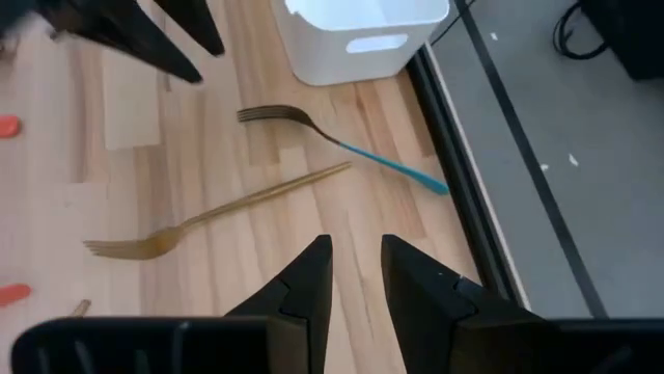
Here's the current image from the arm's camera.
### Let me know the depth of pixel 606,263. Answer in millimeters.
1337 mm.

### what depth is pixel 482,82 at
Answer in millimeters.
1532 mm.

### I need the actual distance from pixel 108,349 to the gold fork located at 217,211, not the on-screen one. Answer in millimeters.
246 mm.

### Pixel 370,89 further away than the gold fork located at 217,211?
Yes.

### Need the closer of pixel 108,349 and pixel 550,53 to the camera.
Pixel 108,349.

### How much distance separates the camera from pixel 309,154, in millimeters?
307 mm.

